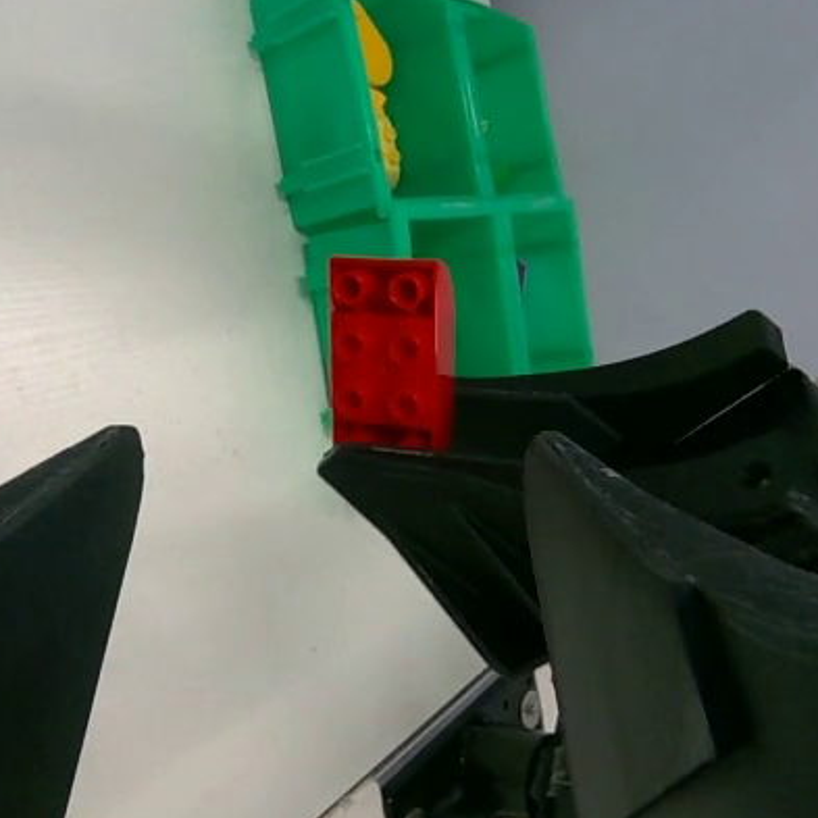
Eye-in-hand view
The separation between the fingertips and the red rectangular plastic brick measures seven centimetres.
